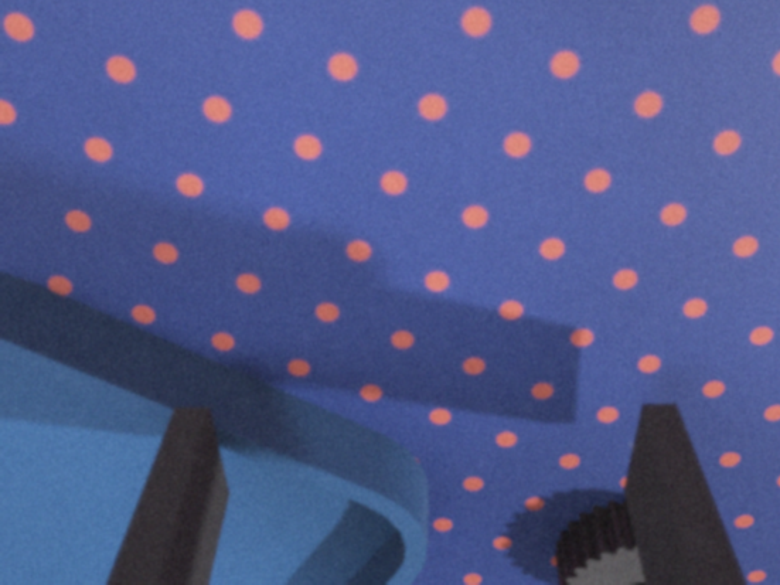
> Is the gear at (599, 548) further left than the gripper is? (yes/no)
no
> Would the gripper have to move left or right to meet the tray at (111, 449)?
left
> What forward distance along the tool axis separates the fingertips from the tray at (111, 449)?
about 1.0 centimeters
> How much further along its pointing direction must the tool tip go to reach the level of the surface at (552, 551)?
about 1.0 centimeters
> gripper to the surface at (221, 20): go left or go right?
left
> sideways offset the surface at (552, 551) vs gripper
2.3 centimeters right
